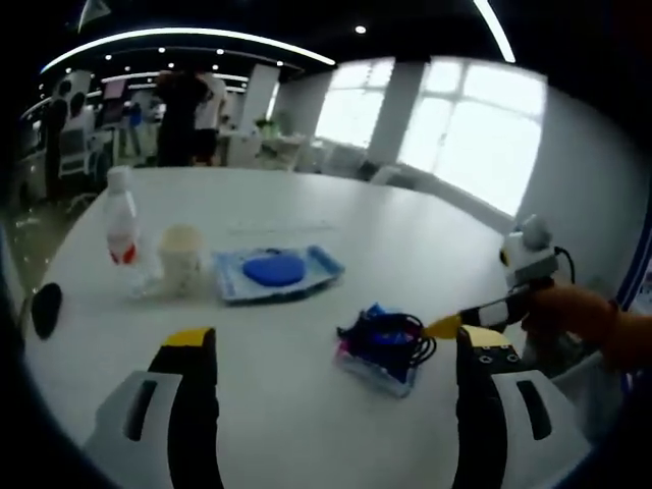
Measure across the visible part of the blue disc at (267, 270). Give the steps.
Actual size ≈ 10.4 cm
Endpoints: (242, 270), (305, 270)
Size in pixels = 305 - 242 = 63 px
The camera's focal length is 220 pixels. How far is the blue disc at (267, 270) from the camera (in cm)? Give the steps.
Depth = focal length × actual size / size in pixels = 220 × 10.4 / 63 = 36.3 cm
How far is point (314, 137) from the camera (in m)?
4.133
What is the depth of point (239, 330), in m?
0.233
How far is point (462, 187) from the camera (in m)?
2.109
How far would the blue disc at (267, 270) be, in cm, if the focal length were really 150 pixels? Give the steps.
Depth = focal length × actual size / size in pixels = 150 × 10.4 / 63 = 24.8 cm
